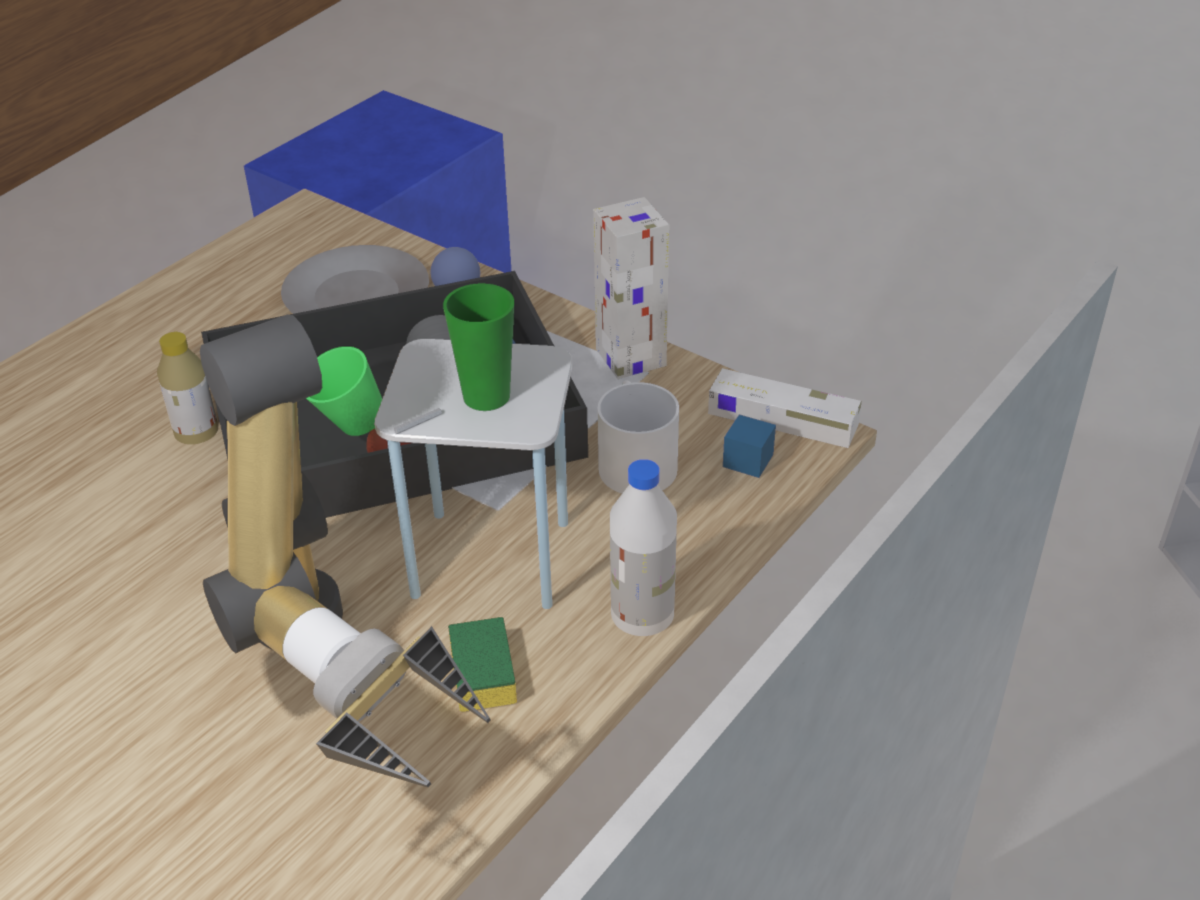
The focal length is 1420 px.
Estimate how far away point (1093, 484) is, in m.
2.827
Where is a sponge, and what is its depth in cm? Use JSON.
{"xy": [484, 661], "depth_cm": 137.8}
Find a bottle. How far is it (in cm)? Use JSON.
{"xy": [185, 391], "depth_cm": 163.7}
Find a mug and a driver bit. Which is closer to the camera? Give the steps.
Mug: pixel (630, 446), depth: about 156.1 cm
Driver bit: pixel (417, 421), depth: about 133.8 cm
Compare the depths: 133.8 < 156.1
Answer: driver bit
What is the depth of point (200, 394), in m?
1.653
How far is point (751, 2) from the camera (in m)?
4.628
